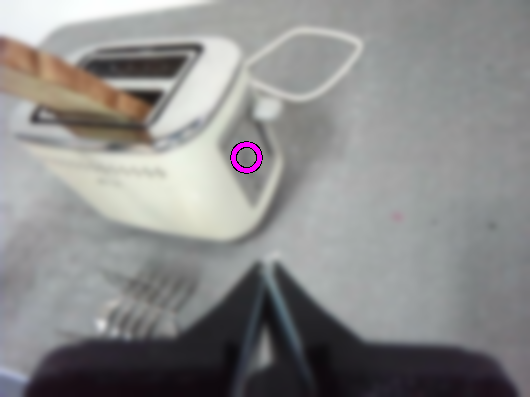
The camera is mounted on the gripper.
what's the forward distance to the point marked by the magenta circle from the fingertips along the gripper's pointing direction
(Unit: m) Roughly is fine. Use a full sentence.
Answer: Measured along the approach axis, the fingertips are short of the point marked by the magenta circle by 0.25 meters.
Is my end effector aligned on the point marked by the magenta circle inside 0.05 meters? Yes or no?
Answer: yes
